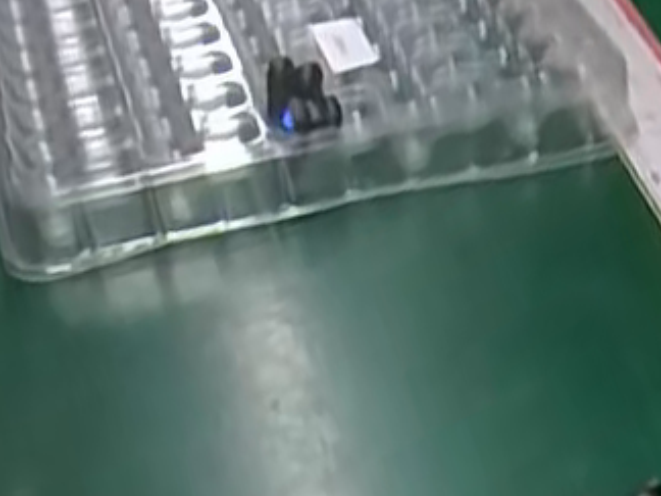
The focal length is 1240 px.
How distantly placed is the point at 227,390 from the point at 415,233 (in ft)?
0.35

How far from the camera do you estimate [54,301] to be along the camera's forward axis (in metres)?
0.47

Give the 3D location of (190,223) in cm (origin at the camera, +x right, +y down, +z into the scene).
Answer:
(-5.4, -0.9, 48.3)

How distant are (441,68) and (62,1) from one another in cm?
37.2

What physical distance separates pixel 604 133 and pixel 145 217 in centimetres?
18.9

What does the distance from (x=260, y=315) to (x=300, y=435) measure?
0.218ft

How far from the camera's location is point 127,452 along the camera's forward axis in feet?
1.35

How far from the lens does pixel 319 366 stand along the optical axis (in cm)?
43.6

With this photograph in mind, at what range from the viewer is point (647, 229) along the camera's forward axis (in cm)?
47.3

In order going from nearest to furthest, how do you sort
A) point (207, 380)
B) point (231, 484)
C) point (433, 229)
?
1. point (231, 484)
2. point (207, 380)
3. point (433, 229)

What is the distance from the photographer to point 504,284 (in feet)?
1.50

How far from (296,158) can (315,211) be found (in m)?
0.02

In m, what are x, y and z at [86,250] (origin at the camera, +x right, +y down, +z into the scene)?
(-0.093, 0.001, 0.471)

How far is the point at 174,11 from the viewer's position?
101.2 cm

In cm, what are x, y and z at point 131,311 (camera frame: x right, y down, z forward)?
(-7.7, 2.4, 48.0)

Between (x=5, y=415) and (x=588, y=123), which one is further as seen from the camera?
(x=588, y=123)

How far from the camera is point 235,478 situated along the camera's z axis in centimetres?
39.8

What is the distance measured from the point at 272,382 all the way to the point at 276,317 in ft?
0.12

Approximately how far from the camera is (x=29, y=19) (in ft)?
3.54

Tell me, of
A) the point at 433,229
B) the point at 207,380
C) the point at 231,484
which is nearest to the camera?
the point at 231,484

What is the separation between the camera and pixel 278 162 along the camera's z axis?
487 millimetres

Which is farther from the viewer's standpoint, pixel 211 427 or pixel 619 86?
pixel 619 86

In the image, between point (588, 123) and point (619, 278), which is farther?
point (588, 123)
